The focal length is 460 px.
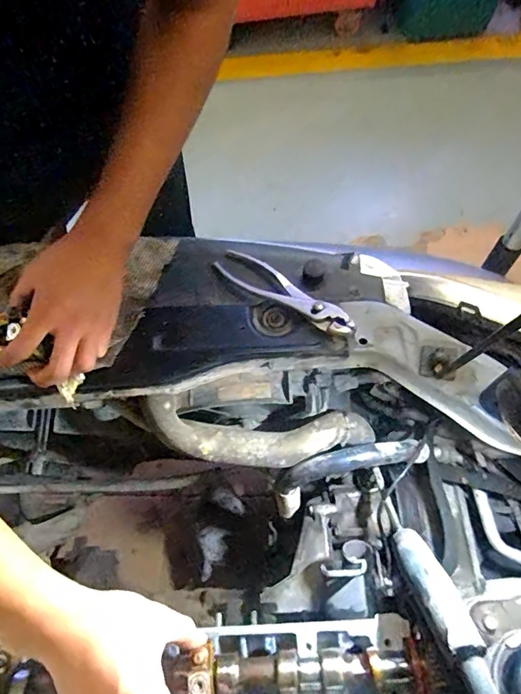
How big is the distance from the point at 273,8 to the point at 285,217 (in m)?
0.81

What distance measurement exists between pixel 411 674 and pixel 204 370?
1.099 feet

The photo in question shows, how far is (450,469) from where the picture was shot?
24.57 inches

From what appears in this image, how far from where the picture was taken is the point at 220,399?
585 millimetres

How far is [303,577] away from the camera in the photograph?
59.4 centimetres

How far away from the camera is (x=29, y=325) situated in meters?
0.46

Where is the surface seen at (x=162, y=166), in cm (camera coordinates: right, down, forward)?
(-9.9, -18.3, 46.6)

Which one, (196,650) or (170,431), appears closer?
(196,650)

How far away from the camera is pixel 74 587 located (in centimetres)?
35.3

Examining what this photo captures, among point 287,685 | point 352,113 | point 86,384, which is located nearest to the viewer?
point 287,685

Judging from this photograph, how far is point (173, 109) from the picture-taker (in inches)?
17.34

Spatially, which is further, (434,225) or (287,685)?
(434,225)

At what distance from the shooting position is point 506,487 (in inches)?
23.07

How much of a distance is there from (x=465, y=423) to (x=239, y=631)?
0.986ft

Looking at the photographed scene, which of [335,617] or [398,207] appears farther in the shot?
[398,207]

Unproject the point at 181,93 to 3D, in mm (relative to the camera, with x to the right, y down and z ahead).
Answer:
(-75, -240, 433)

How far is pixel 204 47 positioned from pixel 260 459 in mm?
425

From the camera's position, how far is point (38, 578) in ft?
1.11

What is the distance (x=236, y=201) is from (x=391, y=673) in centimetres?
155.0

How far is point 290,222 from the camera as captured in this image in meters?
1.71

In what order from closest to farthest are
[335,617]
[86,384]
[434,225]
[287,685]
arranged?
[287,685] → [335,617] → [86,384] → [434,225]

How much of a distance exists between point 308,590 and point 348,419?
224 mm

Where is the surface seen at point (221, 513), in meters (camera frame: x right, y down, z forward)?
(-0.080, 0.340, 0.938)
